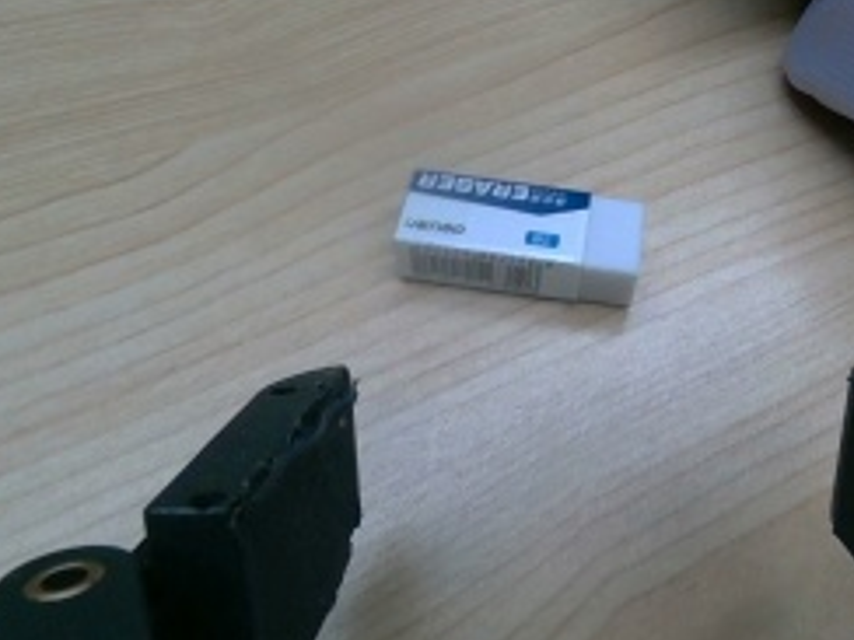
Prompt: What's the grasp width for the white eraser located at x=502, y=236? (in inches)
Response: Something like 0.8 inches.

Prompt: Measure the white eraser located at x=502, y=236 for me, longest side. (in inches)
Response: around 1.6 inches

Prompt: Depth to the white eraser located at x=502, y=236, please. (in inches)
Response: 5.2 inches or so.

